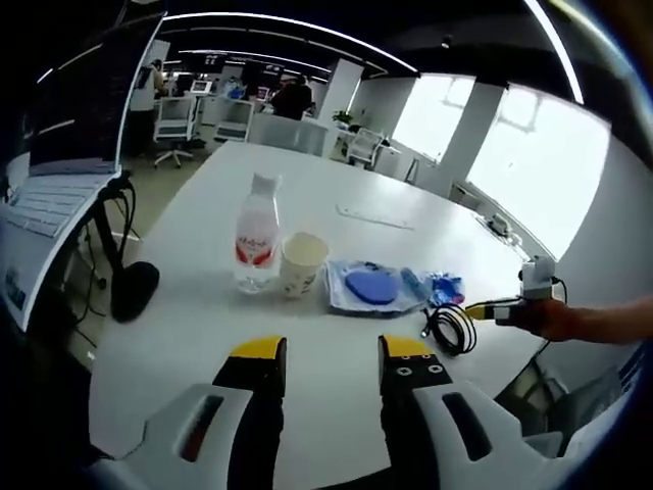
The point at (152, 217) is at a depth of 129.4 cm.
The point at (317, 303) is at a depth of 32.7 cm.
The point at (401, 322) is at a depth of 34.8 cm.
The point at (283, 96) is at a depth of 216.8 cm.
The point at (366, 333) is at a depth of 30.8 cm.
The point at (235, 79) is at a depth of 243.5 cm.
